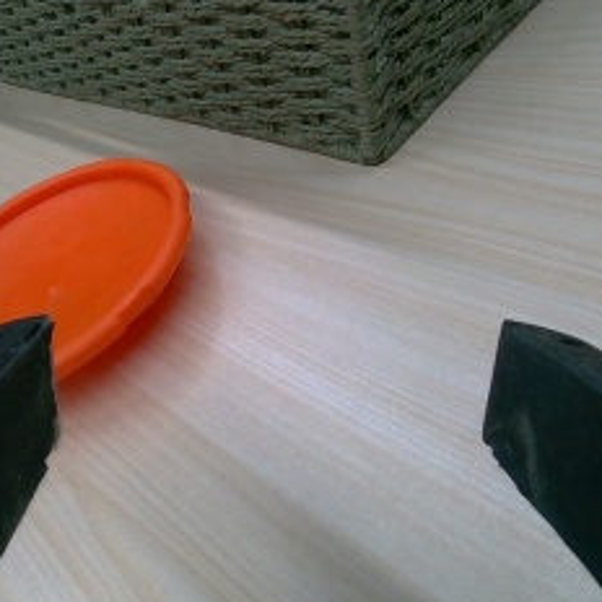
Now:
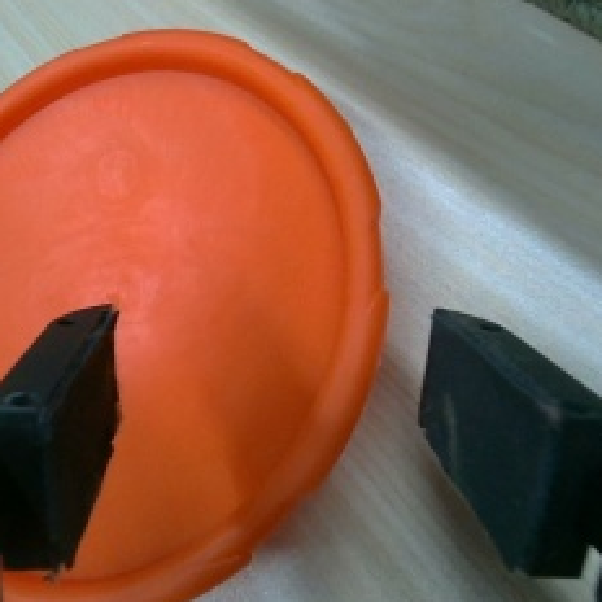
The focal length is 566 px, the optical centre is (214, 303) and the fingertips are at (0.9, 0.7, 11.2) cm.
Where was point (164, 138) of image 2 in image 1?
[93, 215]
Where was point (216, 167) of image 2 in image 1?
[122, 220]
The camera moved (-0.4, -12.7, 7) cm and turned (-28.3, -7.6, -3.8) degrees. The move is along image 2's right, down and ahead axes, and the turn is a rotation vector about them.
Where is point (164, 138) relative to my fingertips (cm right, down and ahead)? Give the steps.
In image 1: (93, 215)
Lens distortion: small
Corrected for the turn = (93, 215) rotated by (28.3, 7.6, 3.8) degrees = (170, -128)
Parallax in y = -128 − 138 = -266 px
Pixels from centre = -128 − 303 = -431 px
Depth = (focal length × move down − pixels from centre × move ahead) / parallax = (566 × (-12.7) − (-431) × 7) / (-266) = (-7188.2 − (-3017)) / (-266) = -4171.2 / (-266) = 15.7 cm
Right of the camera = (x − centre x) × depth / focal length = (164 − 214) × 15.7 / 566 = -1.4 cm
Down from the camera = (y − centre y) × depth / focal length = (138 − 303) × 15.7 / 566 = -4.6 cm
From the fingertips = (right, down, depth) − fingertips = (-1.4, -4.6, 15.7) − (0.9, 0.7, 11.2) = (-2.3, -5.3, 4.5) cm
Would closing now pinch that exact spot? no
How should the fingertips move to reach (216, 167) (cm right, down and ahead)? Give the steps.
In image 1: (122, 220)
Lens distortion: small
Corrected for the turn = (122, 220) rotated by (28.3, 7.6, 3.8) degrees = (205, -120)
Parallax in y = -120 − 167 = -287 px
Pixels from centre = -120 − 303 = -423 px
Depth = (focal length × move down − pixels from centre × move ahead) / parallax = (566 × (-12.7) − (-423) × 7) / (-287) = (-7188.2 − (-2961)) / (-287) = -4227.2 / (-287) = 14.7 cm
Right of the camera = (x − centre x) × depth / focal length = (216 − 214) × 14.7 / 566 = 0.1 cm
Down from the camera = (y − centre y) × depth / focal length = (167 − 303) × 14.7 / 566 = -3.5 cm
From the fingertips = (right, down, depth) − fingertips = (0.1, -3.5, 14.7) − (0.9, 0.7, 11.2) = (-0.8, -4.2, 3.5) cm
Would closing now pinch that exact spot? no
